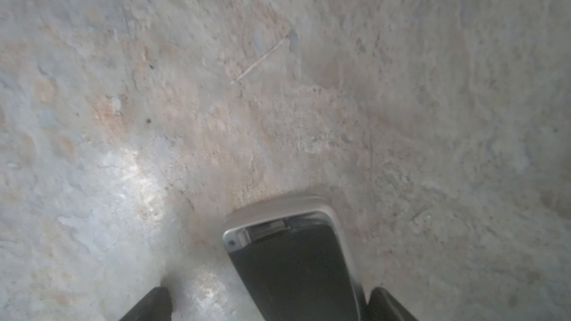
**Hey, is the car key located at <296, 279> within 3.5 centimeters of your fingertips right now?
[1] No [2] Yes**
2

